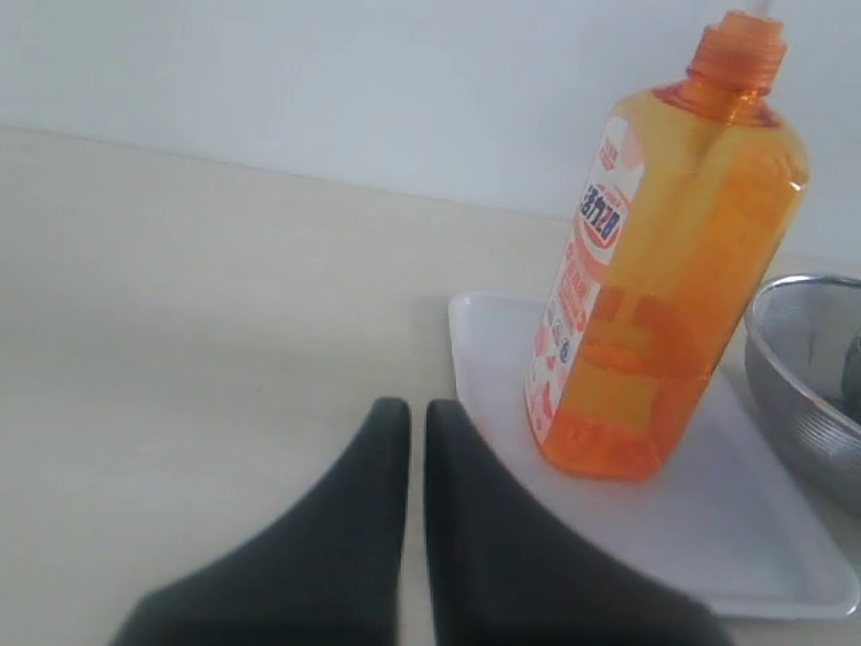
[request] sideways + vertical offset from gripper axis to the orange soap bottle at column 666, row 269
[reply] right by 10.4 centimetres, down by 2.2 centimetres
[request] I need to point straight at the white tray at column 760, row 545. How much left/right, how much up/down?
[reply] right by 17.2 centimetres, down by 17.4 centimetres
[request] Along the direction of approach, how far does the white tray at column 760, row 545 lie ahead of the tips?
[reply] 18.0 centimetres
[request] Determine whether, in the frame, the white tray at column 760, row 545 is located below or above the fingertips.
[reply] below
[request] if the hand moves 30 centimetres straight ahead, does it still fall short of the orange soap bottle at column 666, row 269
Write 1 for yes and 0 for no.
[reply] 0
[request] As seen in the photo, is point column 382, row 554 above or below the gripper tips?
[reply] below
